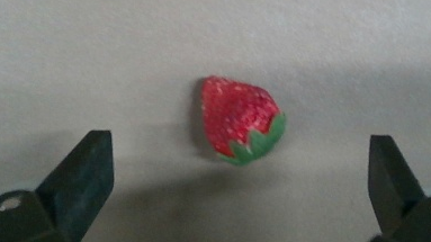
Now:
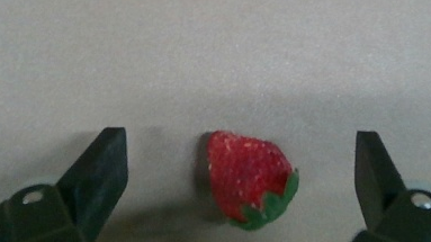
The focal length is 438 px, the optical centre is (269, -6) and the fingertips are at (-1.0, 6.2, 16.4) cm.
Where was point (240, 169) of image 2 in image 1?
[229, 109]
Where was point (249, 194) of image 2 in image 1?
[236, 131]
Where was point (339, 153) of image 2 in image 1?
[328, 102]
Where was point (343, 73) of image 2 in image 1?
[336, 28]
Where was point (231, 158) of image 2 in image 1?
[222, 99]
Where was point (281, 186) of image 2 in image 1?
[267, 125]
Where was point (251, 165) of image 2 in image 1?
[240, 106]
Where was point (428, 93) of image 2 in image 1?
[420, 50]
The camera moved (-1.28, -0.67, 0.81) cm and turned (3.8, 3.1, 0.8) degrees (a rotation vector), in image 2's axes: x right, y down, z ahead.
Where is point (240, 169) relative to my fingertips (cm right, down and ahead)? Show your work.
In image 1: (229, 109)
Lens distortion: small
With the camera's turn undone = (229, 109) rotated by (-3.8, -3.1, -0.8) degrees = (206, 142)
Parallax in x = 206 - 240 = -34 px
Pixels from centre = 206 - 269 = -63 px
Depth = (focal length × move right - pixels from centre × move ahead) / parallax = (438 × (-1.28) - (-63) × 0.81) / (-34) = (-560.64 - (-51.03)) / (-34) = -509.61 / (-34) = 15.0 cm
Right of the camera = (x - centre x) × depth / focal length = (240 - 269) × 15.0 / 438 = -1.0 cm
Down from the camera = (y - centre y) × depth / focal length = (169 - (-6)) × 15.0 / 438 = 6.0 cm
From the fingertips = (right, down, depth) - fingertips = (-1.0, 6.0, 15.0) - (-1.0, 6.2, 16.4) = (0.0, -0.2, -1.4) cm
Would the fingertips close on that exact spot? yes
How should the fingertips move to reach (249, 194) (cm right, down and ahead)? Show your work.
In image 1: (236, 131)
Lens distortion: small
With the camera's turn undone = (236, 131) rotated by (-3.8, -3.1, -0.8) degrees = (213, 165)
Parallax in x = 213 - 249 = -36 px
Pixels from centre = 213 - 269 = -56 px
Depth = (focal length × move right - pixels from centre × move ahead) / parallax = (438 × (-1.28) - (-56) × 0.81) / (-36) = (-560.64 - (-45.36)) / (-36) = -515.28 / (-36) = 14.3 cm
Right of the camera = (x - centre x) × depth / focal length = (249 - 269) × 14.3 / 438 = -0.7 cm
Down from the camera = (y - centre y) × depth / focal length = (194 - (-6)) × 14.3 / 438 = 6.5 cm
From the fingertips = (right, down, depth) - fingertips = (-0.7, 6.5, 14.3) - (-1.0, 6.2, 16.4) = (0.3, 0.3, -2.1) cm
Would the fingertips close on that exact spot? yes
